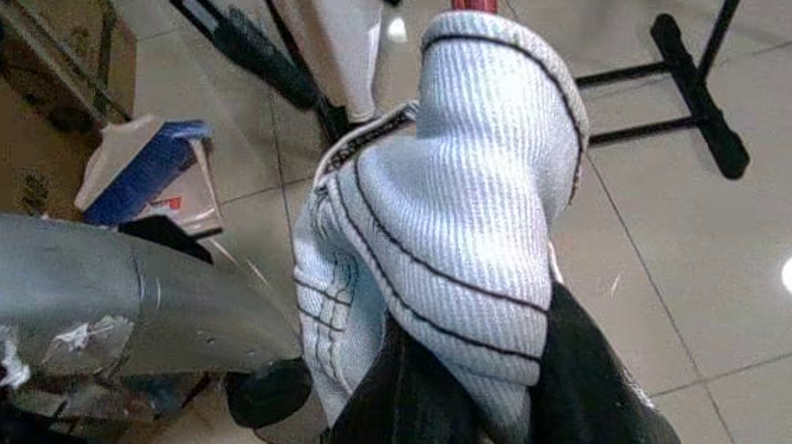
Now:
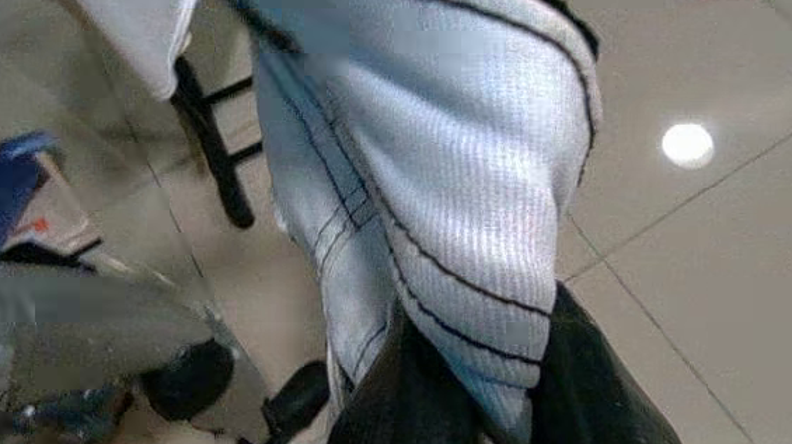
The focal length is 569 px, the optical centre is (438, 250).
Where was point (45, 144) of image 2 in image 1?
[202, 133]
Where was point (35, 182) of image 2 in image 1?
[183, 164]
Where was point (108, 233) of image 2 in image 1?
[229, 226]
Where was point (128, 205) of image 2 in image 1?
[253, 204]
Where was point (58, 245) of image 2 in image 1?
[184, 225]
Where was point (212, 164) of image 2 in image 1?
hidden
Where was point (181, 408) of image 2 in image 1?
[254, 416]
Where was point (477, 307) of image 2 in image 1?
moved
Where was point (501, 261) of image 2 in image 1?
moved
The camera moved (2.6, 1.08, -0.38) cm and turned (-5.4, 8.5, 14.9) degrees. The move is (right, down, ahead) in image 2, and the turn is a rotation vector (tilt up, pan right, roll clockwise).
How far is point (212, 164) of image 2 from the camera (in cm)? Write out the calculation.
Match in image 1: hidden, so can't triangulate
Depth: about 100.6 cm
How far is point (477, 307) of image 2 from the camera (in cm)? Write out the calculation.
Match in image 1: it moved, so can't triangulate
Depth: about 6.0 cm
